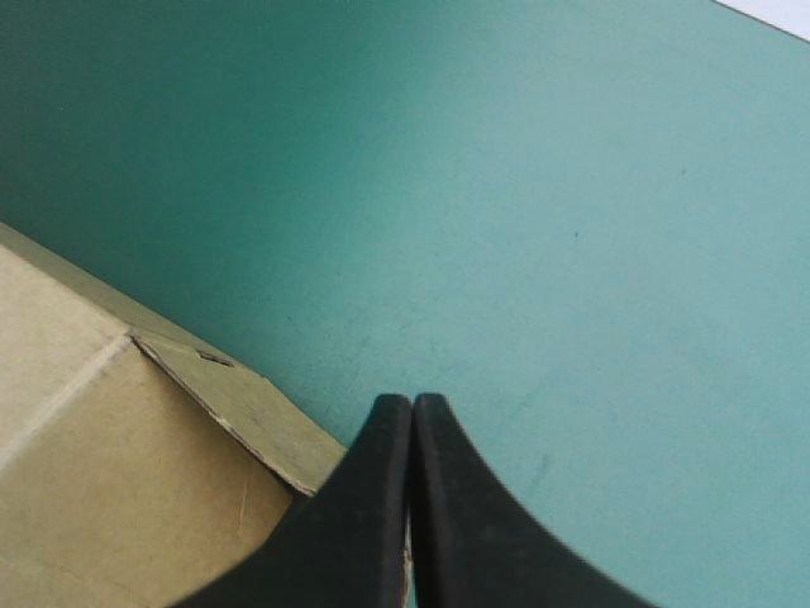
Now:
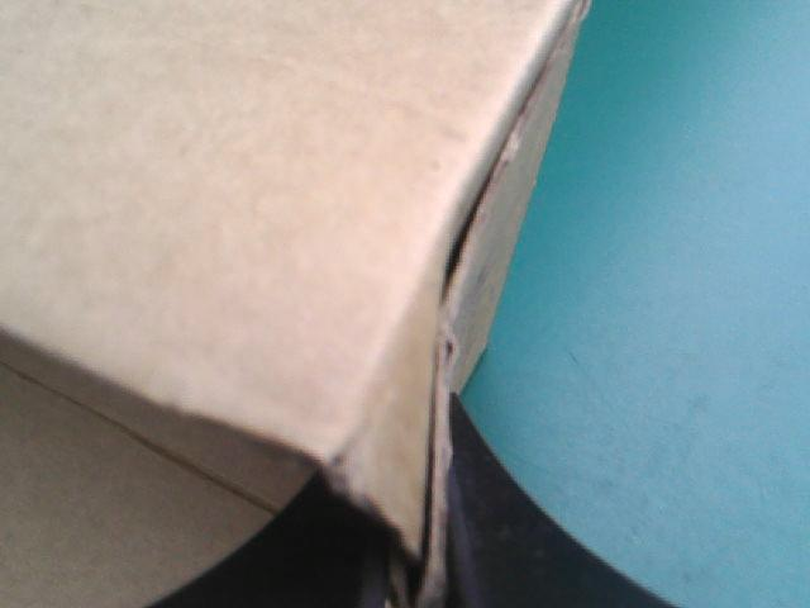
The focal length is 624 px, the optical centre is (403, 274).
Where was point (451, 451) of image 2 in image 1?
on the gripper
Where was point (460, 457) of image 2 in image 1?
on the gripper
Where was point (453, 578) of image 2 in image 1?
on the gripper
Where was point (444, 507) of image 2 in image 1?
on the gripper
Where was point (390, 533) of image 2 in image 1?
on the gripper
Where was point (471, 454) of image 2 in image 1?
on the gripper
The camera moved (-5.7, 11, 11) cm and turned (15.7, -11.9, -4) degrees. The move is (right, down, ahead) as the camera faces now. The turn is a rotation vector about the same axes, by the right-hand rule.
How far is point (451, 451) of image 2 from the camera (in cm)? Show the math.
Same point in image 1: it moves with the camera, so can't triangulate
Depth by eye ≈ 9.4 cm
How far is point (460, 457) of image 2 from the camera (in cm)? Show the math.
Same point in image 1: it moves with the camera, so can't triangulate
Depth by eye ≈ 9.3 cm
